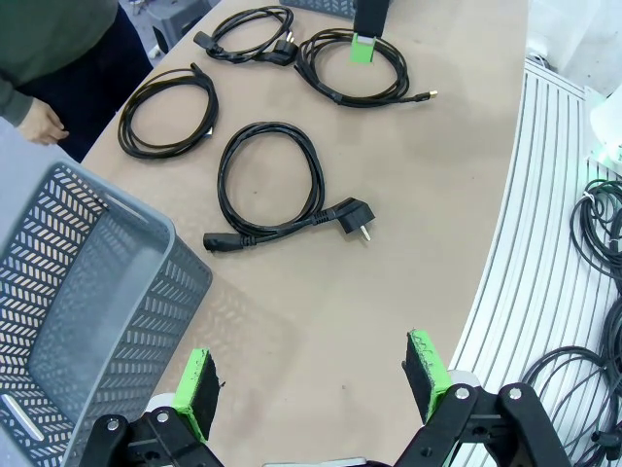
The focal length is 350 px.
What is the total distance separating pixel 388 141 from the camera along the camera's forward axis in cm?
44.3

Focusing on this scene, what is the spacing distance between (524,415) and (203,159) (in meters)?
0.459

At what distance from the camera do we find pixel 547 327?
0.483m

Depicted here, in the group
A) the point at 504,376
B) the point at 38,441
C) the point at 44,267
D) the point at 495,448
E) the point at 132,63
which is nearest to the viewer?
the point at 495,448

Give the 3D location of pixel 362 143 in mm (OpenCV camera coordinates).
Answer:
(68, -123, 444)

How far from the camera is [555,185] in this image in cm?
56.0

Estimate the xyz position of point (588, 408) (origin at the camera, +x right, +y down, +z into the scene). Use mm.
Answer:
(485, 296, 422)

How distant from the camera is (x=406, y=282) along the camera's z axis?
0.381m

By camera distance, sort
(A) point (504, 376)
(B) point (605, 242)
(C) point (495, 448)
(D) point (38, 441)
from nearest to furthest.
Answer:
(C) point (495, 448)
(D) point (38, 441)
(A) point (504, 376)
(B) point (605, 242)

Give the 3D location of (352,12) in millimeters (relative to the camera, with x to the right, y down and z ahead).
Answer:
(72, -390, 519)

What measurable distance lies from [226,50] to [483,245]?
0.499 metres

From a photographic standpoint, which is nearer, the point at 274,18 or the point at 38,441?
the point at 38,441

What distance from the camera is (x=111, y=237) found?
0.424 metres

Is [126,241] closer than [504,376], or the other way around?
[126,241]

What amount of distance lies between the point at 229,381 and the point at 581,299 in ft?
1.928

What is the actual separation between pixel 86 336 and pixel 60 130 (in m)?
0.520

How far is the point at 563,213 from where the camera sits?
54.2cm

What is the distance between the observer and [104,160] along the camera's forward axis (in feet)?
1.556

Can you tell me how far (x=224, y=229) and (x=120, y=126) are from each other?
25.5cm

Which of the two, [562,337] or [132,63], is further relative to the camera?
[132,63]

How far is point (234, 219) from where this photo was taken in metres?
0.409

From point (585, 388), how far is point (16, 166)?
248.0cm

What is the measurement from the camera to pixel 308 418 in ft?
1.117
